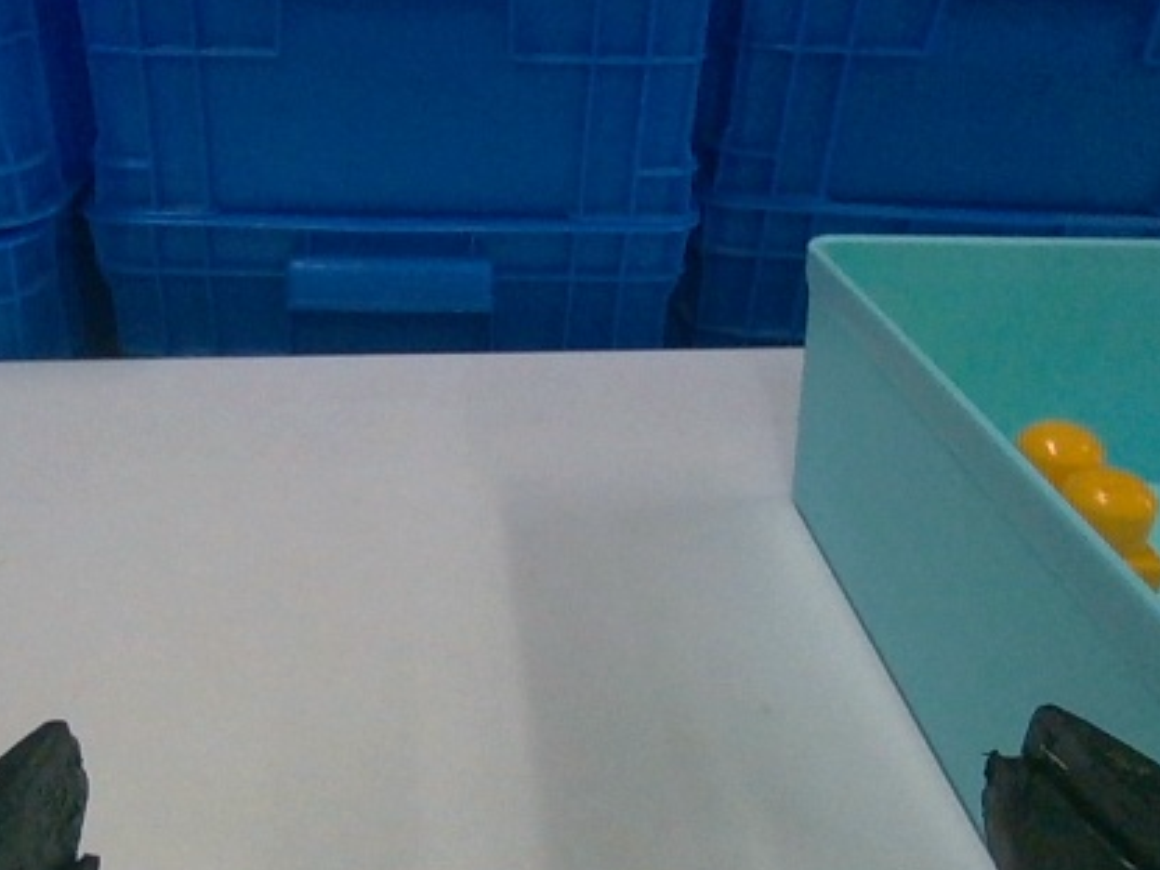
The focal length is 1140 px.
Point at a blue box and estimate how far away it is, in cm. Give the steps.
Pixel: (458, 29)
Edges: (84, 26), (703, 30)
Size in pixels = sqrt((703 - 84)^2 + (30 - 26)^2) = 619 px
True size: about 28.4 cm
Distance from the camera = focal length * true size / size in pixels = 1140 * 28.4 / 619 = 52.3 cm
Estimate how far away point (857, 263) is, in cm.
39.6
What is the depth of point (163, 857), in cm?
28.4
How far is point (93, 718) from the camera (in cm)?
32.8
